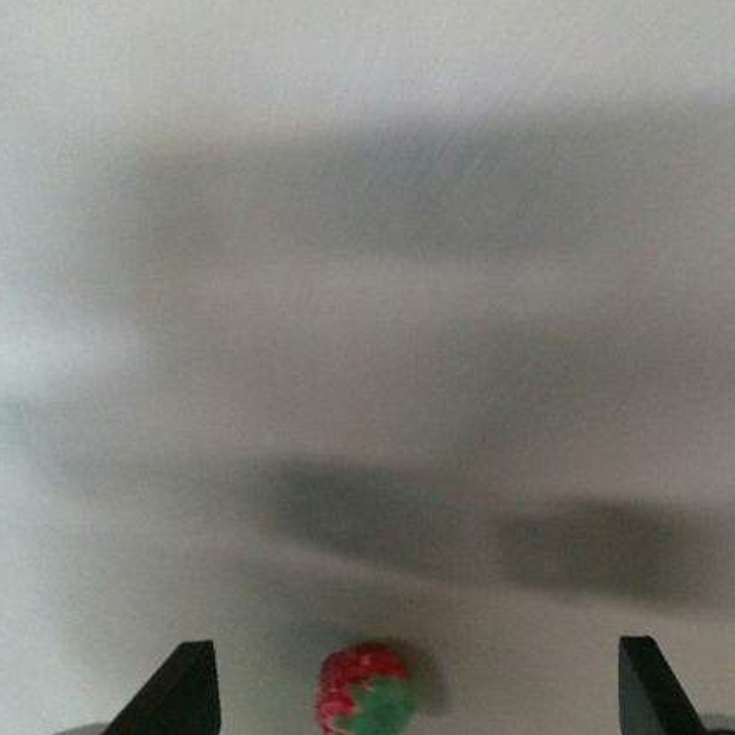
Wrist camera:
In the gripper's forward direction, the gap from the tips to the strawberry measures 43 millimeters.
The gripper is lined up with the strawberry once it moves 20 millimeters left and 40 millimeters down.
